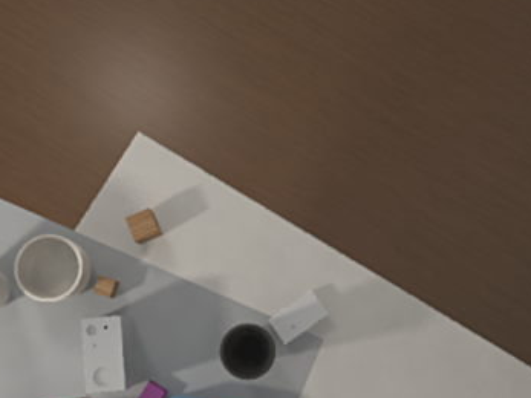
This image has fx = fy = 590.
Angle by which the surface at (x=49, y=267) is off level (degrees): 0
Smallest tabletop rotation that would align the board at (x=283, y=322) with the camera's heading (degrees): 56
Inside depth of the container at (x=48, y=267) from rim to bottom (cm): 4.9
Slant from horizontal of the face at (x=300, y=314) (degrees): 0
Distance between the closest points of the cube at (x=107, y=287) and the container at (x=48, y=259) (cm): 1.7
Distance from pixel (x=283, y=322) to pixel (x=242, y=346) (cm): 7.5
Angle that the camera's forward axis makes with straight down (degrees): 11
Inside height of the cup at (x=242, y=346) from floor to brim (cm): 9.8
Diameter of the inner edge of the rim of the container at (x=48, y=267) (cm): 9.1
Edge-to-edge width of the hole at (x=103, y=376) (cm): 2.8
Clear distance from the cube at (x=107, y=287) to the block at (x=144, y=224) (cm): 6.6
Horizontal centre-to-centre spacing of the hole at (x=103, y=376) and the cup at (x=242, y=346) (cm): 20.7
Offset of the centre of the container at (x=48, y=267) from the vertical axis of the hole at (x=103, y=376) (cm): 18.0
